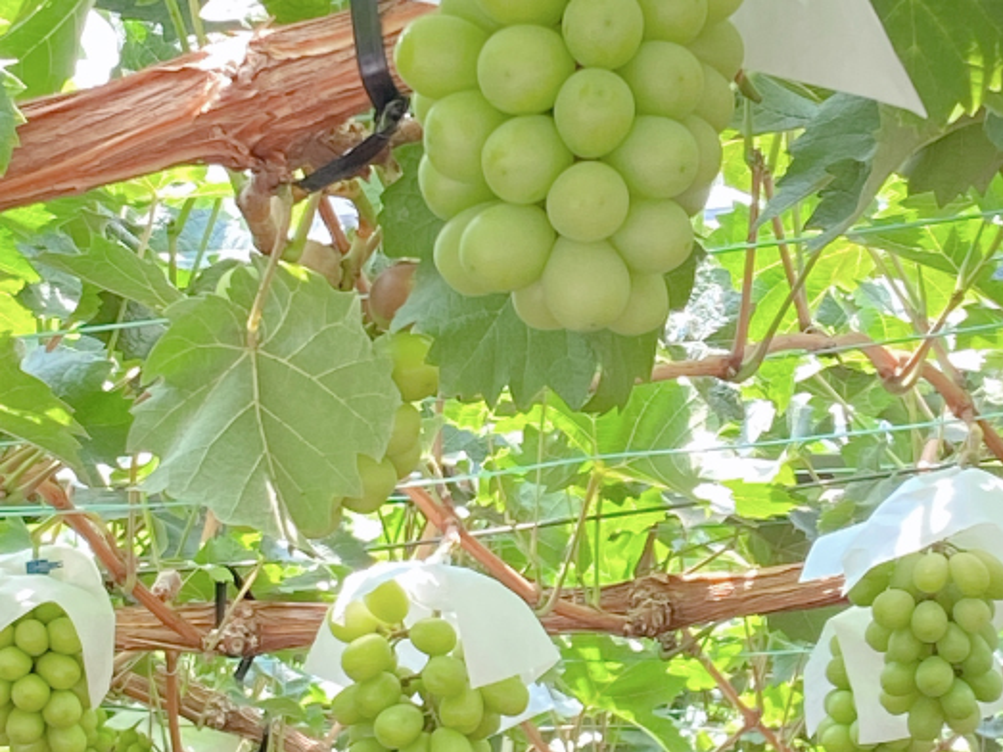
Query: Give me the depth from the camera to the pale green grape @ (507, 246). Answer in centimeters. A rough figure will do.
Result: 58 centimeters
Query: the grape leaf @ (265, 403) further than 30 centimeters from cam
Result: Yes
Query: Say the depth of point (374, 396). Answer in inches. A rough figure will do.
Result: 32 inches
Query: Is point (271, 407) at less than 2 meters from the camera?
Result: Yes
